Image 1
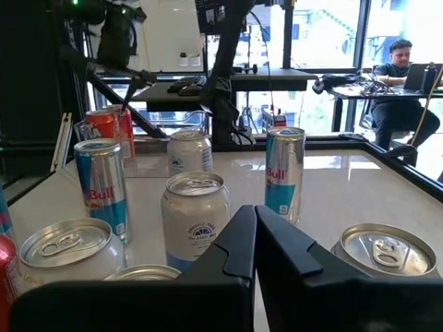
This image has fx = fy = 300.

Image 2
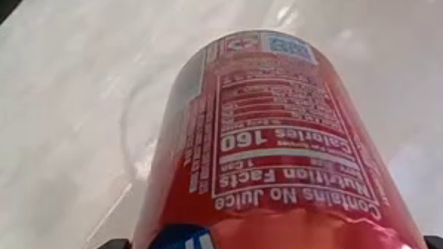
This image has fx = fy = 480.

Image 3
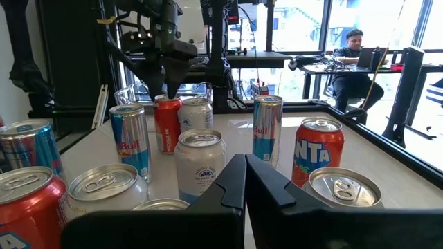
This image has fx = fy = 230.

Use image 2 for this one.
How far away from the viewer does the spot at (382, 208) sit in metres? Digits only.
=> 0.08
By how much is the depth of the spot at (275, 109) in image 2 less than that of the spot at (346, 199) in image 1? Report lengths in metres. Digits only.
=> 0.39
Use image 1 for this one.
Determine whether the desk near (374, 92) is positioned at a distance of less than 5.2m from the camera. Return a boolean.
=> True
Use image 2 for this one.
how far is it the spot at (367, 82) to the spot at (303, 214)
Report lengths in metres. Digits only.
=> 0.17
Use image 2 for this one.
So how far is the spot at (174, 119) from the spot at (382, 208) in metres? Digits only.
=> 0.05
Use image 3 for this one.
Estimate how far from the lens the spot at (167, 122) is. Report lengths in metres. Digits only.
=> 0.46
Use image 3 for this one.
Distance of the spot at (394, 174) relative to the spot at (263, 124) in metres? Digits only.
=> 0.26
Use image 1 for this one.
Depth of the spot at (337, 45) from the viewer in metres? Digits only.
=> 3.11
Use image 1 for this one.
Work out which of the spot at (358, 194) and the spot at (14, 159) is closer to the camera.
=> spot at (358, 194)
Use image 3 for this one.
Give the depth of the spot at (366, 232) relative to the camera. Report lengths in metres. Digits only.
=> 0.03
